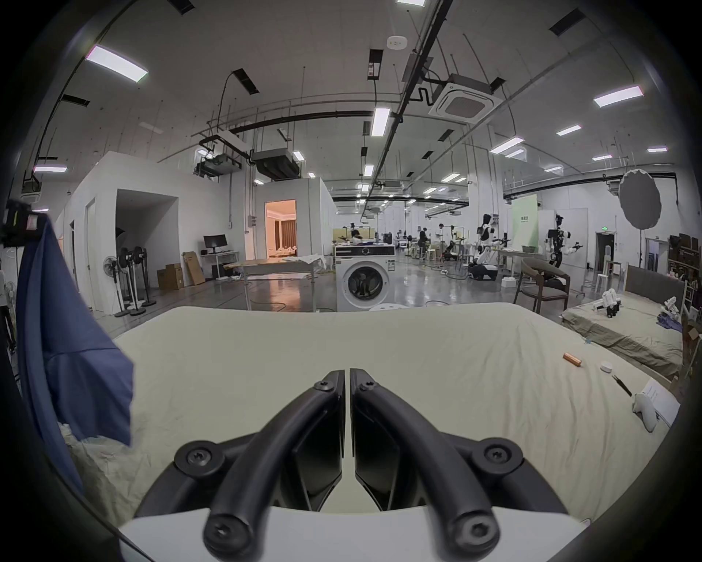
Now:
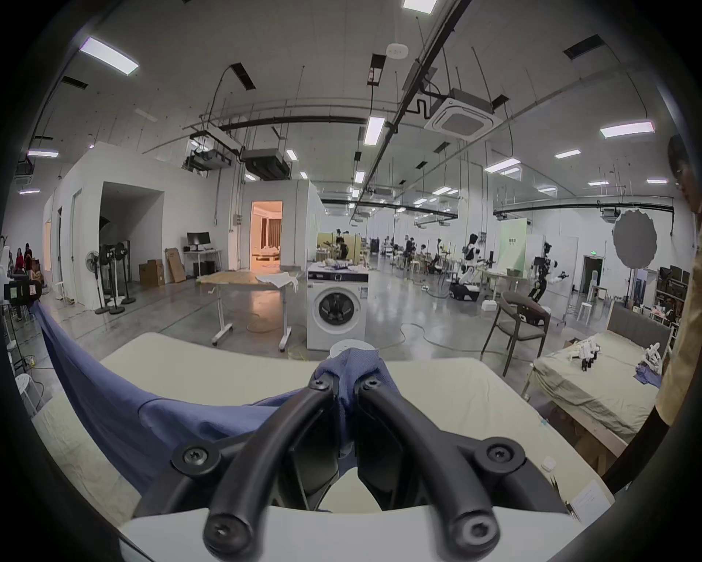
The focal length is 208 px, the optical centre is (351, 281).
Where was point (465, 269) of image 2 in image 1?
[482, 249]
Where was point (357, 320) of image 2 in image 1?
[386, 293]
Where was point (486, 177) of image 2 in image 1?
[492, 160]
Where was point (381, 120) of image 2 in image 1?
[386, 110]
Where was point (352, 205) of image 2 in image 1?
[363, 201]
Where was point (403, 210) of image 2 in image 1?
[413, 201]
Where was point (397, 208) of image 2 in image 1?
[408, 201]
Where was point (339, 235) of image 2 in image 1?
[354, 228]
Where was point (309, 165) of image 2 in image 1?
[317, 165]
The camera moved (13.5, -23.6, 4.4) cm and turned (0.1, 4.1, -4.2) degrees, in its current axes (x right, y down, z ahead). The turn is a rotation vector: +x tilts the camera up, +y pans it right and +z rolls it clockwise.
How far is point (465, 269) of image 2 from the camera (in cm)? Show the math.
Same point in image 1: (482, 249)
Lens distortion: too large to triangulate
Depth by eye ≈ 439.9 cm
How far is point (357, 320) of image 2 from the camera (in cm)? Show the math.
Same point in image 1: (386, 293)
Lens distortion: small
Without the rotation = (386, 293) rotated by (-0.1, -4.1, 4.2) degrees = (370, 295)
Disparity in y = 295 - 320 = -25 px
Pixels from centre = 295 - 281 = 14 px
Depth = (focal length × move down - pixels from centre × move ahead) / disparity = (208 × (-23.6) - 14 × 4.4) / (-25) = (-4908.8 - 61.6) / (-25) = -4970.4 / (-25) = 198.8 cm
